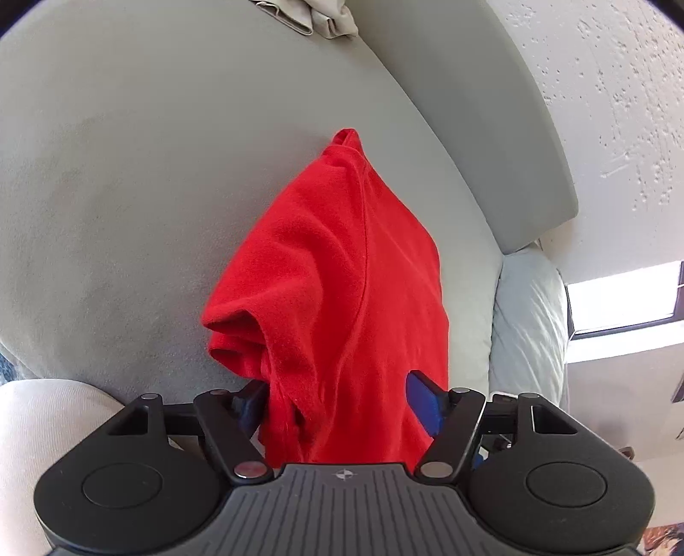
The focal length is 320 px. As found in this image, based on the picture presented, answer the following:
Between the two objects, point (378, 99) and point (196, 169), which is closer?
point (196, 169)

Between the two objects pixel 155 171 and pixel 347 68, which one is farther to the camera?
pixel 347 68

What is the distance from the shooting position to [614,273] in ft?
2.500

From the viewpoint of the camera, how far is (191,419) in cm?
8.1

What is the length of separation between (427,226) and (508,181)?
0.351 meters

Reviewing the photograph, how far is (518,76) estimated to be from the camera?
0.428m

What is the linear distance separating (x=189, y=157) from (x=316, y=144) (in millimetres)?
122

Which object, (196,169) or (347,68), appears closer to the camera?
(196,169)

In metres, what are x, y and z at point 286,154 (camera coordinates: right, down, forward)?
(-0.041, -0.101, 0.200)

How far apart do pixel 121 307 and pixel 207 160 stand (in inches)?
3.60

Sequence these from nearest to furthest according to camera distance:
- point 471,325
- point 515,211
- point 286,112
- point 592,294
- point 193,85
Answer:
point 193,85 → point 286,112 → point 471,325 → point 515,211 → point 592,294

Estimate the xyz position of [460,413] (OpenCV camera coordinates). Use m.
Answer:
(0.033, 0.032, 0.083)

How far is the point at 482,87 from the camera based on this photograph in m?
0.452

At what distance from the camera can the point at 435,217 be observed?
39.2cm

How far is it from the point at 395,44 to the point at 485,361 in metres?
0.554

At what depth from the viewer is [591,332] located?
44.56 inches

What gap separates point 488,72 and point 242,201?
561 millimetres

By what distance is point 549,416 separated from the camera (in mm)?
74

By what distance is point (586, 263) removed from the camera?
2.593 feet

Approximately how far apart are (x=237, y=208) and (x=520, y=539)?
174 mm

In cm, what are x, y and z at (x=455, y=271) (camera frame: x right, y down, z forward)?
(14.5, -3.8, 40.2)

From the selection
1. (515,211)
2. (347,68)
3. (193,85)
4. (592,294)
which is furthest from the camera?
(592,294)

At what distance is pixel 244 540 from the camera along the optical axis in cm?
4.0
